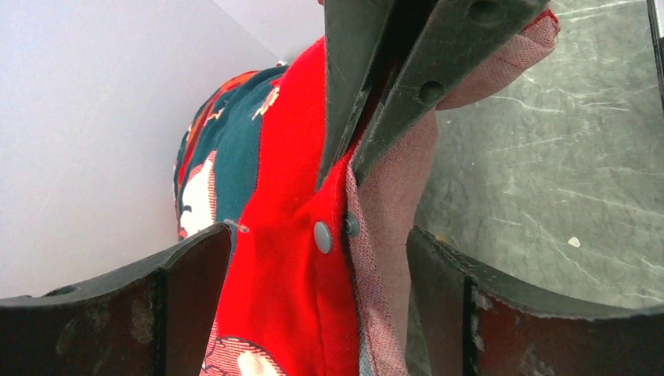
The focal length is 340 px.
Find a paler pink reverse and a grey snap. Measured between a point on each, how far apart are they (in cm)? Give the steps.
Paler pink reverse: at (391, 212), depth ≈ 16.6 cm
Grey snap: at (322, 237), depth ≈ 14.8 cm
Offset across the image ≈ 3.5 cm
Depth offset = 16.6 − 14.8 = 1.8 cm
Straight-line distance = √(offset across the image² + depth offset²) = √(3.5² + 1.8²) = 3.9 cm
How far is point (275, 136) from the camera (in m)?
0.183
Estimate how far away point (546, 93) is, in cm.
39.6
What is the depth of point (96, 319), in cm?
6.3
